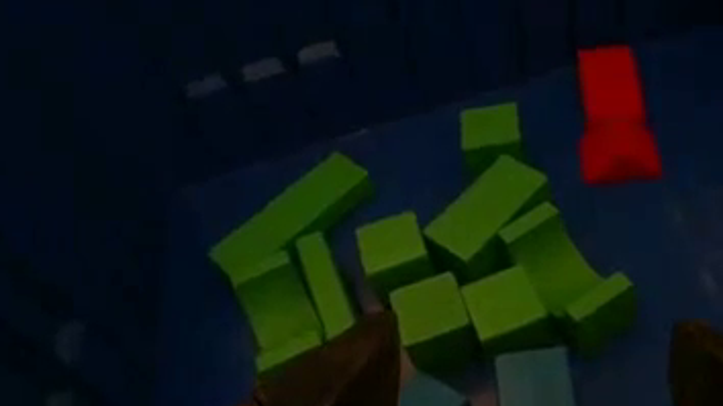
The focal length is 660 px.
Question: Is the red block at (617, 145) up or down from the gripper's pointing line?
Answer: You'd move down.

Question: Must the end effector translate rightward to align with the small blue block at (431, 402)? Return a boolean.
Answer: false

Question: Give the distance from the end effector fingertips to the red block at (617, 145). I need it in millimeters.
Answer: It's 254 millimeters.

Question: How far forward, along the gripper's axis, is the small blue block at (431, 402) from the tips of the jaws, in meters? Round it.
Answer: It's 0.13 meters.

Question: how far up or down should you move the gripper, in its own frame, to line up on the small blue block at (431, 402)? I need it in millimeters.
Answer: The gripper should go 103 millimeters down.

